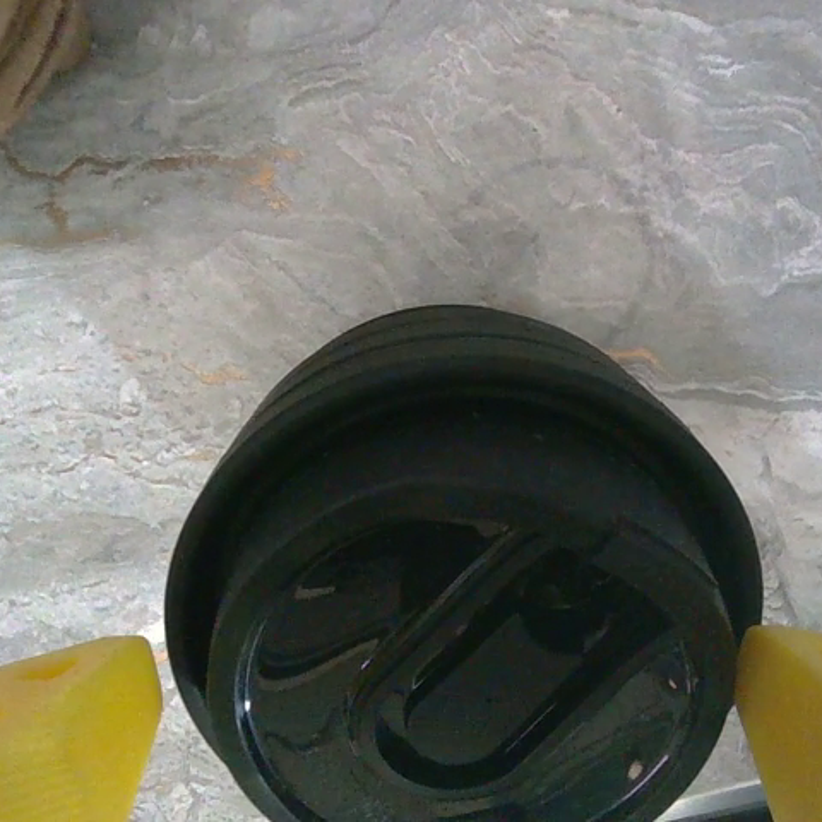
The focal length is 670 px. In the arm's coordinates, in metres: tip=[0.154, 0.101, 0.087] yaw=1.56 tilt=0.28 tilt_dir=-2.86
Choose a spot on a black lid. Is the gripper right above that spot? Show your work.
Black lid: at (464, 565)
Where the gripper would land: (448, 664)
Offset right in the picture ≈ 0.003 m
Offset up in the picture ≈ 0.018 m
Picture right, in the arm's axes = (cos(yaw), sin(yaw)) = (cos(1.56), sin(1.56)) = (0.011, 1.000)
Picture up, in the arm's axes = (-sin(yaw), cos(yaw)) = (-1.000, 0.011)
Move = offset right × picture right + offset up × picture up = 0.003 × (0.011, 1.000) + 0.018 × (-1.000, 0.011) = (-0.018, 0.003) m
Goal = tip + move = (0.154, 0.101) + (-0.018, 0.003) = (0.136, 0.104) m
Distance to move = √((-0.018)² + 0.003²) = 0.018 m
Lined up (within 0.02 m)? 0.018 < 0.02, so yes
